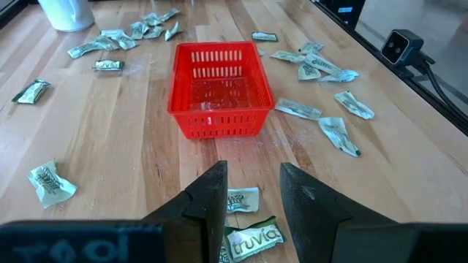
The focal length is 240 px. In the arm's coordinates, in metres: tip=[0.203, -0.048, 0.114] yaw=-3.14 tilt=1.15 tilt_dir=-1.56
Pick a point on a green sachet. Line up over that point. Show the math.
Green sachet: at (251, 240)
Spot straight below the gripper: below the picture
Gap right in the picture ≈ 0.002 m
Gap up in the picture ≈ 0.017 m
Picture right, in the arm's axes = (cos(yaw), sin(yaw)) = (cos(-3.14), sin(-3.14)) = (-1.000, -0.002)
Picture up, in the arm's axes = (-sin(yaw), cos(yaw)) = (0.002, -1.000)
Move = gap right * picture right + gap up * picture up = 0.002 * (-1.000, -0.002) + 0.017 * (0.002, -1.000) = (-0.002, -0.017) m
Target = tip + move = (0.203, -0.048) + (-0.002, -0.017) = (0.201, -0.065) m
Distance to move = sqrt((-0.002)^2 + (-0.017)^2) = 0.017 m
Lined up before the move (within 0.02 m)? 0.017 < 0.02, so yes
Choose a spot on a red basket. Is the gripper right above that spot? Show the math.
Red basket: at (220, 103)
Spot straight below the gripper: below the picture
Gap right in the picture ≈ -0.034 m
Gap up in the picture ≈ 0.207 m
Picture right, in the arm's axes = (cos(yaw), sin(yaw)) = (cos(-3.14), sin(-3.14)) = (-1.000, -0.002)
Picture up, in the arm's axes = (-sin(yaw), cos(yaw)) = (0.002, -1.000)
Move = gap right * picture right + gap up * picture up = -0.034 * (-1.000, -0.002) + 0.207 * (0.002, -1.000) = (0.034, -0.207) m
Target = tip + move = (0.203, -0.048) + (0.034, -0.207) = (0.237, -0.255) m
Distance to move = sqrt(0.034^2 + (-0.207)^2) = 0.210 m
Lined up (within 0.02 m)? 0.210 >= 0.02, so no
